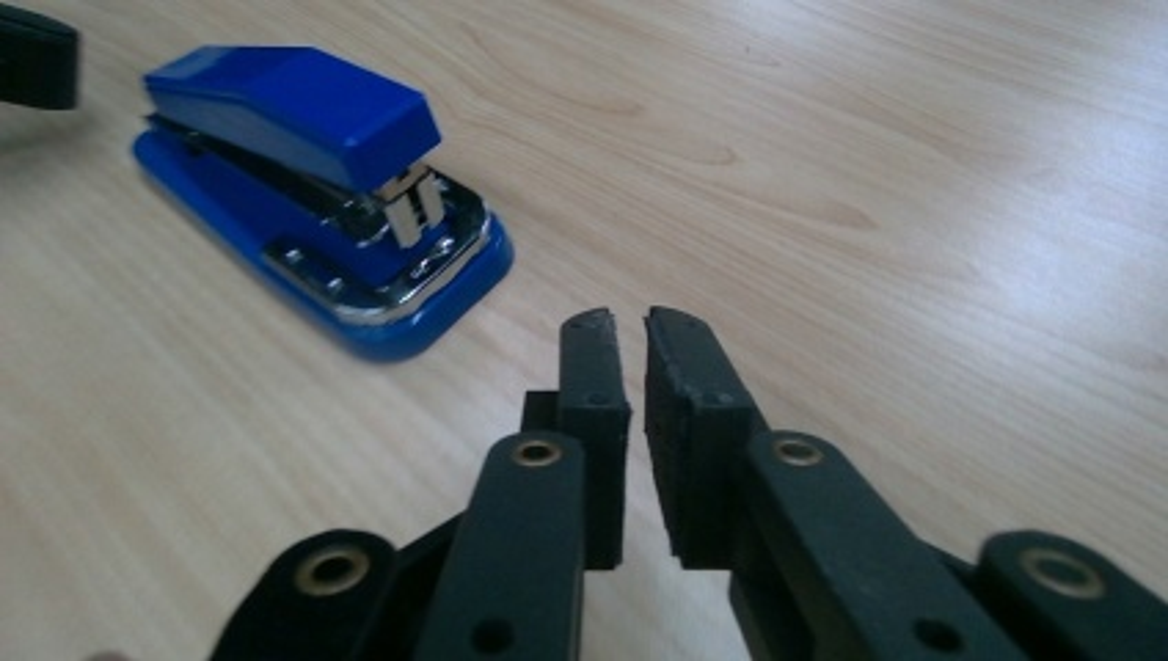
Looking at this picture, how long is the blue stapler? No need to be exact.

111 mm

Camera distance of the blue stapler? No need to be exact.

136 mm

